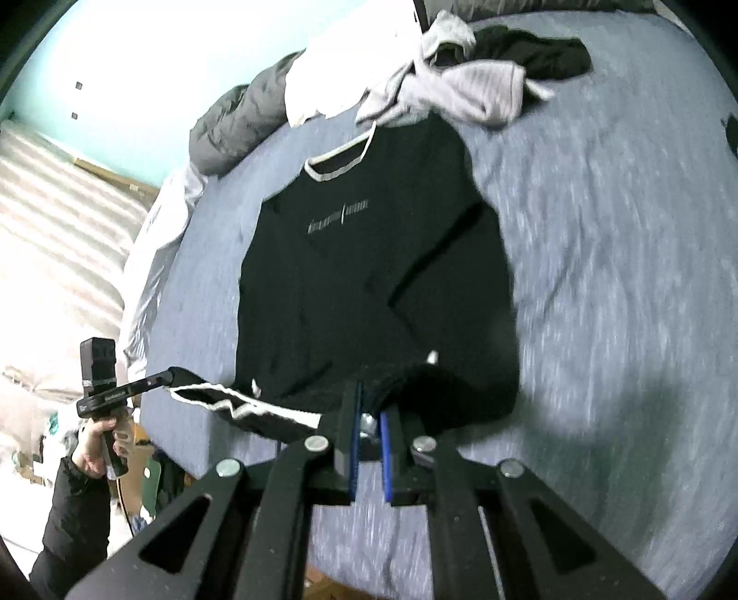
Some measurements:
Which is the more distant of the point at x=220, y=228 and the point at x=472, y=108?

point at x=220, y=228

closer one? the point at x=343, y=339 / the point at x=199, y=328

point at x=343, y=339

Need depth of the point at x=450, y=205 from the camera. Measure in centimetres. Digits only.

28.2

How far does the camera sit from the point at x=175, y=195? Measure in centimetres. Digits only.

110.3

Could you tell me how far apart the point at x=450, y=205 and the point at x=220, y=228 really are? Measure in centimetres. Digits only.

73.4

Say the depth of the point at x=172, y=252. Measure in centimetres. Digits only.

100.7

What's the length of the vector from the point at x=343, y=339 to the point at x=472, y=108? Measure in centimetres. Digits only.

34.7

